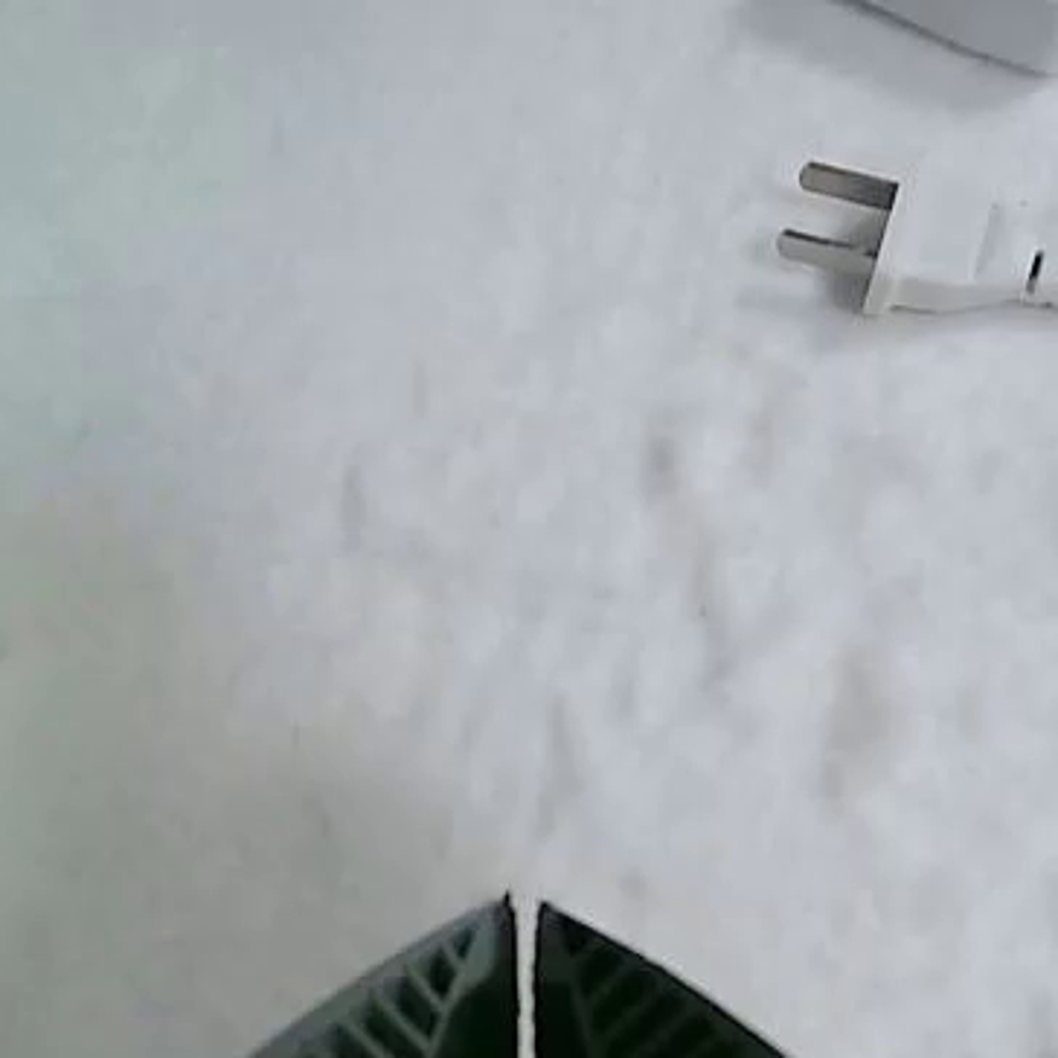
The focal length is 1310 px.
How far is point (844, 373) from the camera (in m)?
0.205
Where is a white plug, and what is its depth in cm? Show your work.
Pixel: (951, 248)
Edge pixels: (951, 309), (960, 182)
Size in the image = √((960 − 951)² + (309 − 182)²) = 127 px
Actual size ≈ 1.9 cm
Distance = focal length × actual size / size in the image = 1310 × 1.9 / 127 = 19.6 cm
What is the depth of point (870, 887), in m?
0.181
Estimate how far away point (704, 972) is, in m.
0.182
